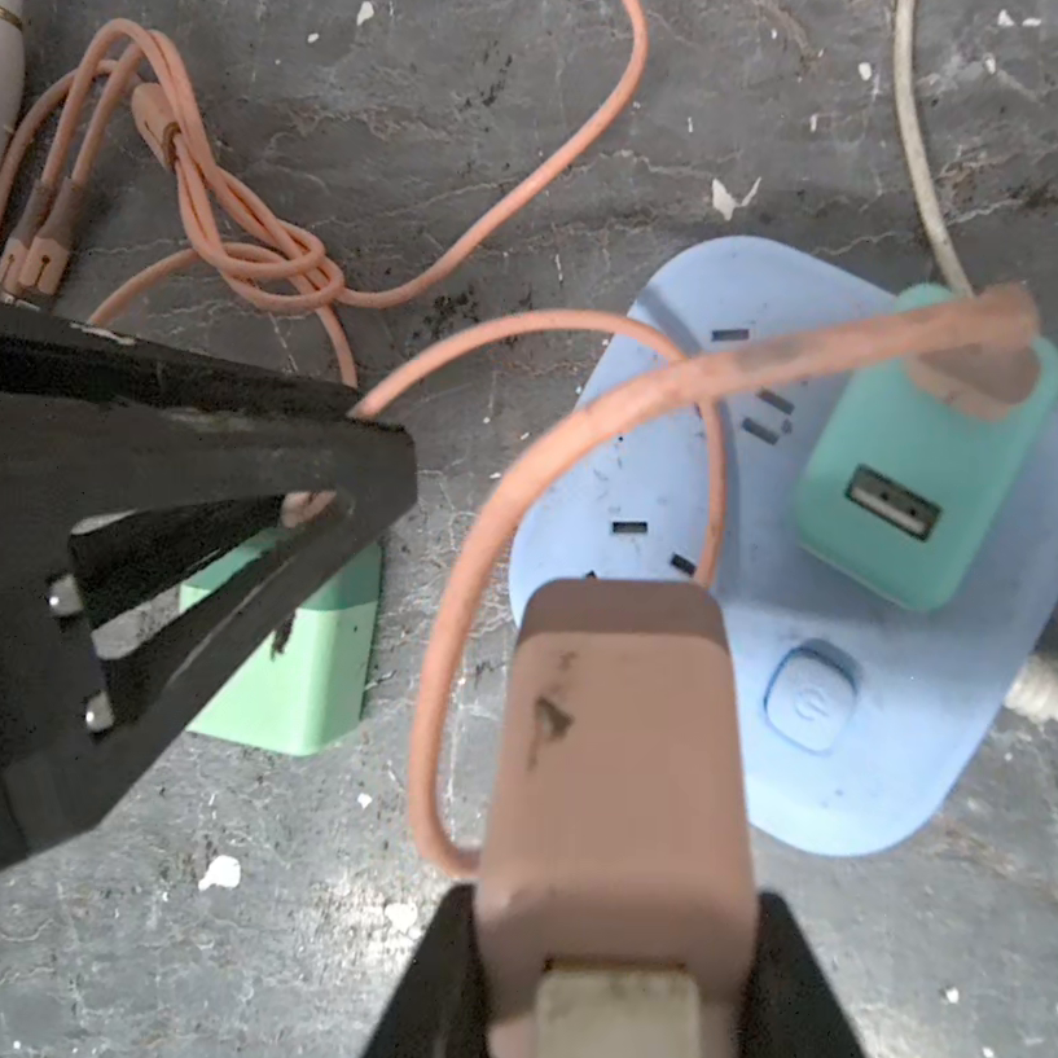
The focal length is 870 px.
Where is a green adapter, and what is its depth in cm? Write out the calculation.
Location: (914, 461)
Endpoints: (838, 401), (1008, 491)
Size in pixels = √((1008 − 838)² + (491 − 401)²) = 192 px
True size ≈ 2.5 cm
Distance from the camera = focal length × true size / size in pixels = 870 × 2.5 / 192 = 11.3 cm
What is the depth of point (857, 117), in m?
0.20
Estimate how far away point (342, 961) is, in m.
0.21
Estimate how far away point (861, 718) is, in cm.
16.1
